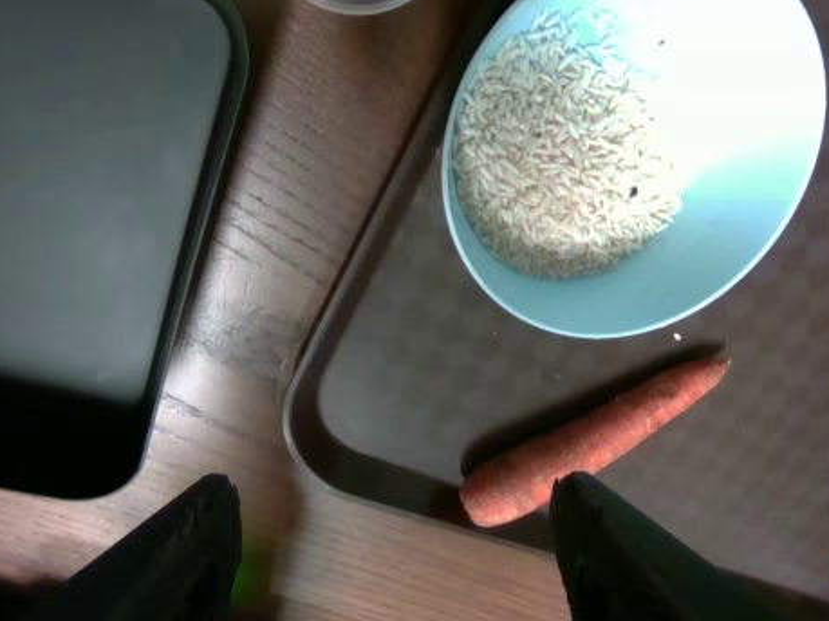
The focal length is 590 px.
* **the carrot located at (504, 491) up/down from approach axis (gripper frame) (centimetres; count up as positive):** -11.5
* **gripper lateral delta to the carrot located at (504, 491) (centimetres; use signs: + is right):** +5.0
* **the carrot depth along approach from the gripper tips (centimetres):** 12.0
